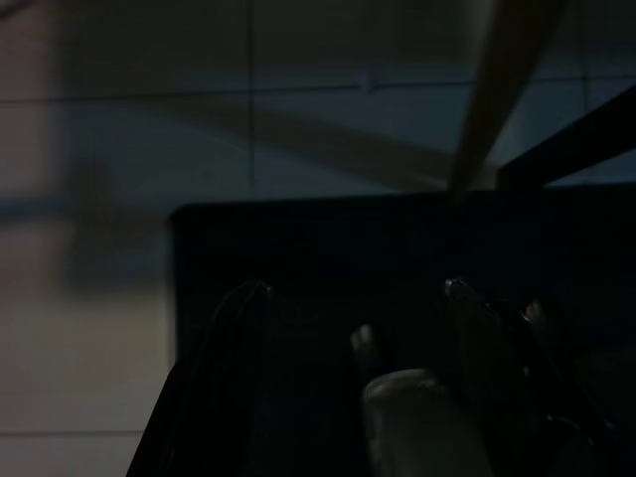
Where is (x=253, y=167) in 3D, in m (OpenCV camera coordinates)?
(-0.124, -0.124, 0.698)

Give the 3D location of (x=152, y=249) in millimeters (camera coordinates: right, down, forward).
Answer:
(-301, 20, 694)

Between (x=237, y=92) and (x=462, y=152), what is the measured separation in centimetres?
42.7

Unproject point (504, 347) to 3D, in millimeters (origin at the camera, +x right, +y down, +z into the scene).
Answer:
(35, 21, 78)

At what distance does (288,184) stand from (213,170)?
0.452ft

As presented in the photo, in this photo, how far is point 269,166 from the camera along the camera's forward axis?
69.6cm

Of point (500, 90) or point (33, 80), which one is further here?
point (33, 80)

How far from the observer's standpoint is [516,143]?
26.68 inches

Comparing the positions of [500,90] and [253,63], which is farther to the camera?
[253,63]

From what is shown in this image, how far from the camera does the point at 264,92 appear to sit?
711 mm

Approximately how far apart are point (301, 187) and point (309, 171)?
1.22 inches

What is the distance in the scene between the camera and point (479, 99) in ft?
1.28

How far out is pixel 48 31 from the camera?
2.632 ft

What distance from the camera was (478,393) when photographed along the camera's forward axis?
8.9 cm

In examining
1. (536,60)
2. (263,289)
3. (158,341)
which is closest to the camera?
(263,289)

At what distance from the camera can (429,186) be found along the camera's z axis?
673 mm

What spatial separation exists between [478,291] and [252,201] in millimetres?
624

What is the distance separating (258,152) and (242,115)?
7.5 centimetres

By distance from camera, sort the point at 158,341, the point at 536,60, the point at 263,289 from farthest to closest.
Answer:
1. the point at 158,341
2. the point at 536,60
3. the point at 263,289

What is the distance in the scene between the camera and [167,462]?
61 mm

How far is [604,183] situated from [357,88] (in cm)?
44.3

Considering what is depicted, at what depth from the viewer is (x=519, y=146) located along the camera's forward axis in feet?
2.22

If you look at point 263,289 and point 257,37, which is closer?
point 263,289
